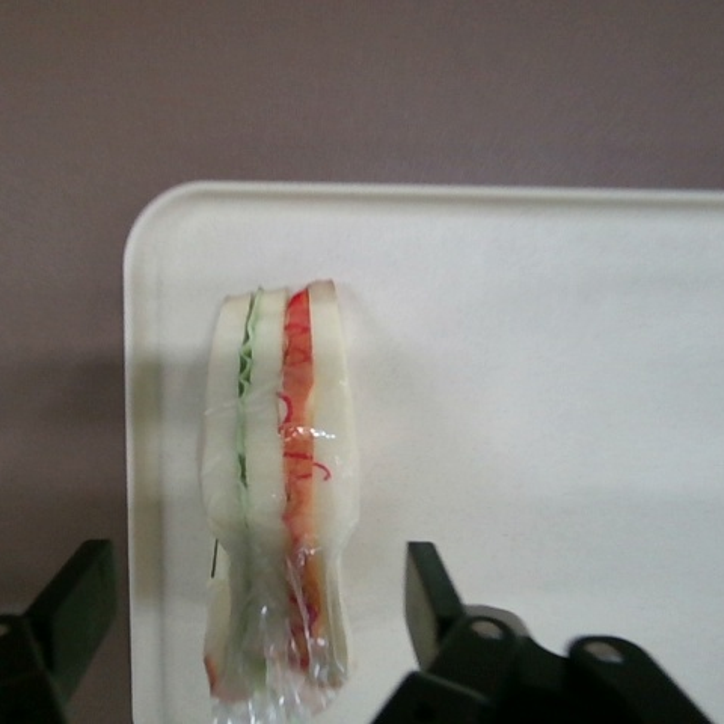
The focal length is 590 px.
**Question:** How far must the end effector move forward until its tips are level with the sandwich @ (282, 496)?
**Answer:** Something like 0.019 m.

